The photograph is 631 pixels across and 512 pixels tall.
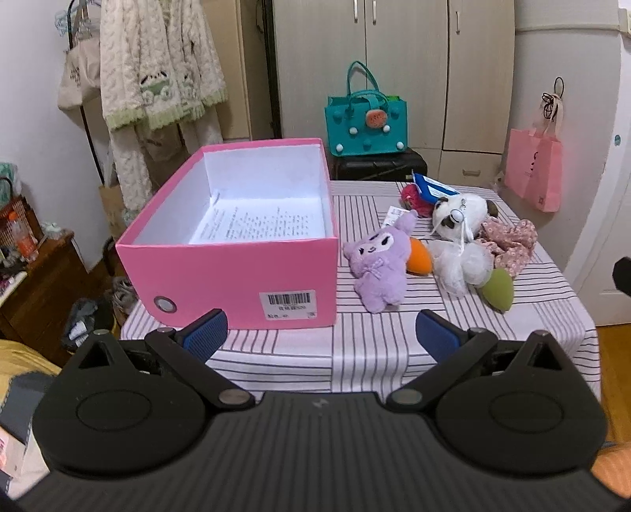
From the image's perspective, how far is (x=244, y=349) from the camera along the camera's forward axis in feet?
0.860

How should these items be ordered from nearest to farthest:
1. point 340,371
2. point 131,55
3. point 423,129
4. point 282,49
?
point 340,371 → point 131,55 → point 282,49 → point 423,129

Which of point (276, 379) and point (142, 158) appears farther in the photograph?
point (142, 158)

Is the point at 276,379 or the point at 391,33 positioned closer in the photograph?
the point at 276,379

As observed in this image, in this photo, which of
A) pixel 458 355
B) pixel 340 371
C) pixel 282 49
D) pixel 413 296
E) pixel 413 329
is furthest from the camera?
pixel 282 49

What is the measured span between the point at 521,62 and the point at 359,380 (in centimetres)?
143.4

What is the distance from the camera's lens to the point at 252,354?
25.7cm

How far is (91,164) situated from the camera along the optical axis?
111.2 centimetres

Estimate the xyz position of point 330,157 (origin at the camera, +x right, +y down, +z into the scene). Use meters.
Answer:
(0.051, -0.361, 1.207)

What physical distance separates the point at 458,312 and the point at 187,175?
40.4 centimetres

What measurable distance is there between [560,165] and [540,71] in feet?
1.435

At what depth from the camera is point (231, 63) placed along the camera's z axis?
1069mm

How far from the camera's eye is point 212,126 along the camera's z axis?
3.885 ft

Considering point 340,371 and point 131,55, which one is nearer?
point 340,371

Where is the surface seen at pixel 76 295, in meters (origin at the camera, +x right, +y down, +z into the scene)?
(-0.855, 0.186, 0.770)

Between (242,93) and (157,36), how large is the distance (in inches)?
20.15

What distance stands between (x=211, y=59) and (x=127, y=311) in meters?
1.131

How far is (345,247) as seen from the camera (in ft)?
1.254

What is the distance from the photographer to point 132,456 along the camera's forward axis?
3.3 cm

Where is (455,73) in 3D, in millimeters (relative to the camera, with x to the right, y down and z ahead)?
(575, -712, 986)

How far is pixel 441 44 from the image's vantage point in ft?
3.005

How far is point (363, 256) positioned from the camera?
32.5cm

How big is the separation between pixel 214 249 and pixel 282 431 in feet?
0.635
